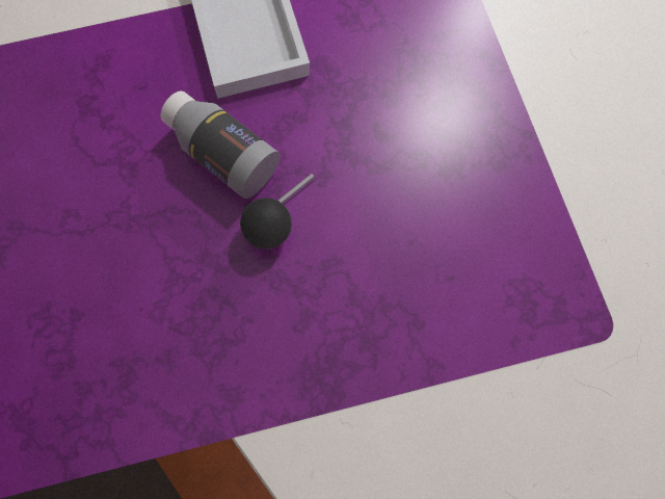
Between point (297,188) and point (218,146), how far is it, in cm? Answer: 7cm
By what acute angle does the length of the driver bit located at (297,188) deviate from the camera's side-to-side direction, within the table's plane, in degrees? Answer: 41 deg
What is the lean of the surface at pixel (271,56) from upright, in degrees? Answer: 90 deg
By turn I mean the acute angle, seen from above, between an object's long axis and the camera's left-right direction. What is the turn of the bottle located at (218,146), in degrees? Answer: 39 deg
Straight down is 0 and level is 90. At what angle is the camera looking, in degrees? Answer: 15 deg
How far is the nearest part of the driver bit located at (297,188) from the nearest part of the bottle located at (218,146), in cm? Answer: 2cm
